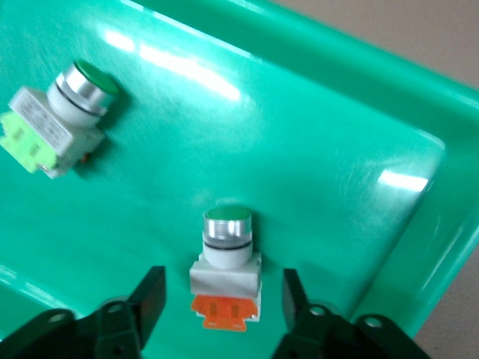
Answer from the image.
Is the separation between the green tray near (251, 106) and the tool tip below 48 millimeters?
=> no
